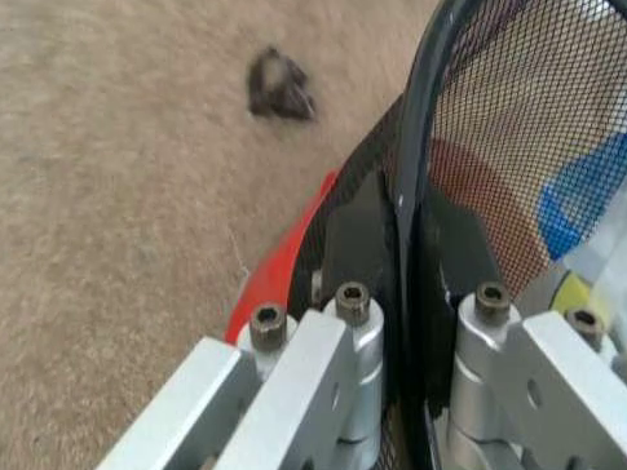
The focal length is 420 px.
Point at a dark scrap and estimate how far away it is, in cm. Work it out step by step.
Position in the image: (277, 80)
Opposite edges: (247, 83), (305, 83)
Apparent size = 305 − 247 = 58 px
Real size ≈ 5.9 cm
Distance from the camera = focal length × real size / apparent size = 420 × 5.9 / 58 = 42.7 cm
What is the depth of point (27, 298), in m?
0.293
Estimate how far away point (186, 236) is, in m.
0.352
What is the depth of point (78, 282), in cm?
30.9
